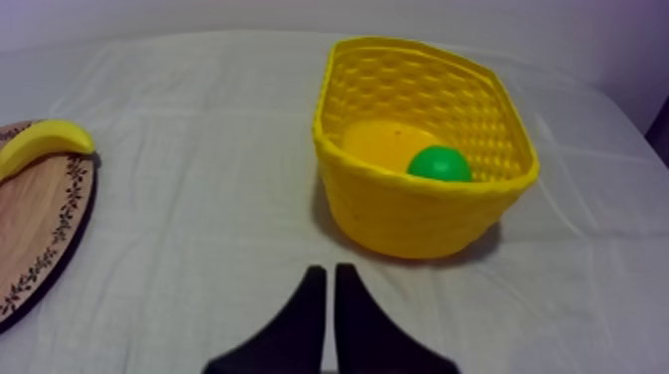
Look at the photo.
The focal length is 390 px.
> Tell me if the banana located at (41, 142) is nearer to the camera than 0.5 meters.
yes
> How far does the basket located at (418, 214) sit from the pear located at (439, 164)? Give it in metres. Round it.
0.07
> Are the camera and the basket located at (418, 214) less than 0.1 meters apart?
no
> Estimate depth: the pear located at (439, 164). Give it in metres. Round it.
0.32
> Looking at this photo, is the point at (629, 344) or the point at (423, 111) farther from where the picture was taken?
point at (423, 111)
> What distance separates the point at (255, 86) from the camera? Give it in metres. Round it.
0.48
> Compare the point at (654, 23) with the point at (28, 264): which one is closer to the camera?
point at (28, 264)
> Estimate the distance from the camera to the point at (270, 283). Give it in metres. Round it.
0.29
